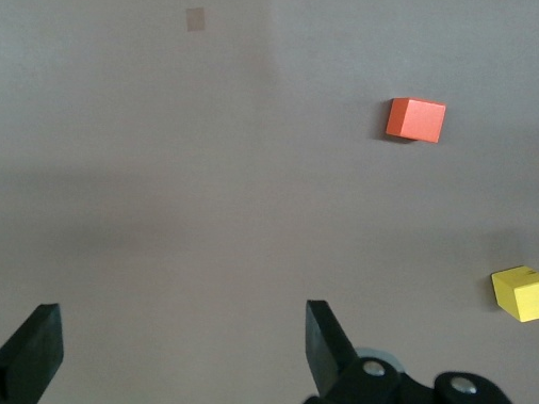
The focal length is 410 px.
gripper tip distance to the orange cube (cm): 44.3
